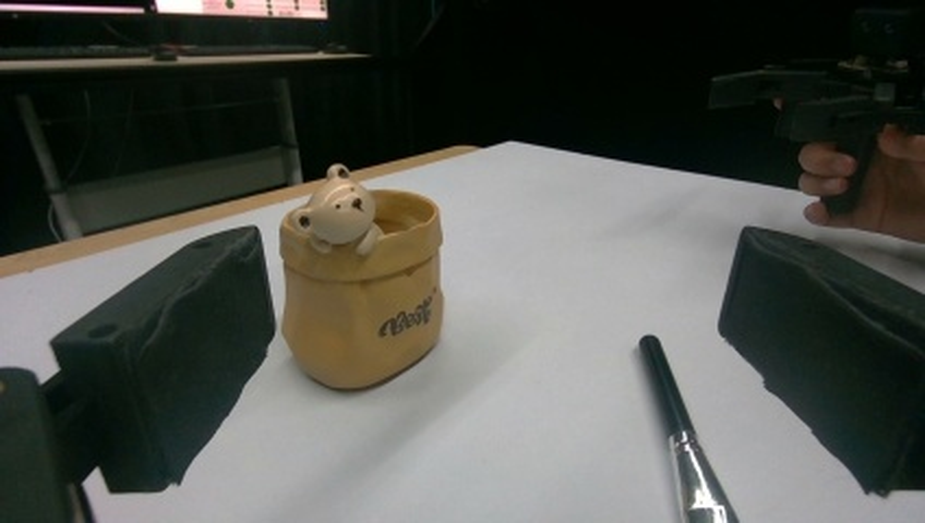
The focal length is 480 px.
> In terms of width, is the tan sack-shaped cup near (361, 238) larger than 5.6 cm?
Yes.
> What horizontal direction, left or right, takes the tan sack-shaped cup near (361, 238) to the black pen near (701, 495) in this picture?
Right.
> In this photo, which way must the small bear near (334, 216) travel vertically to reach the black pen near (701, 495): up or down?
Down.
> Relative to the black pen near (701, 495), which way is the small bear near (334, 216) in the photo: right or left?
Left.
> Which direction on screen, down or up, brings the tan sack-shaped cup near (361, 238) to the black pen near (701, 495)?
Down.
